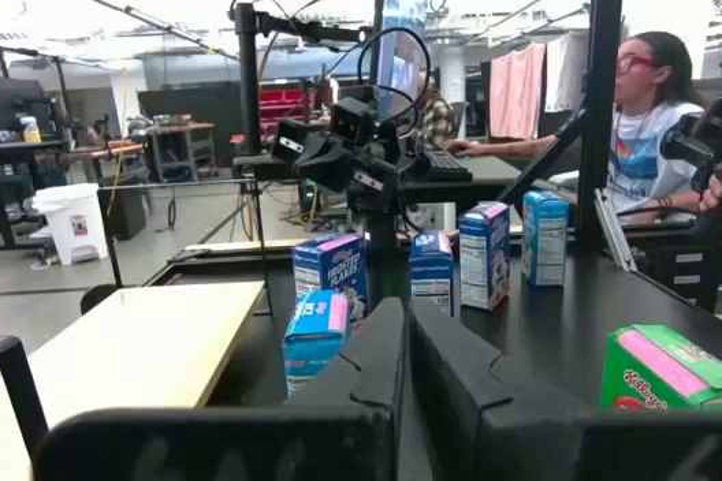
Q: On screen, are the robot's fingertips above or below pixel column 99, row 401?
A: above
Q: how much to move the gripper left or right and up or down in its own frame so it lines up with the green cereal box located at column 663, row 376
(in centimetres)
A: right 13.4, then down 8.0
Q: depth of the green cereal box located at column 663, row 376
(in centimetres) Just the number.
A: 21.2
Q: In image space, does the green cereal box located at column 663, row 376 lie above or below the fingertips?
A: below
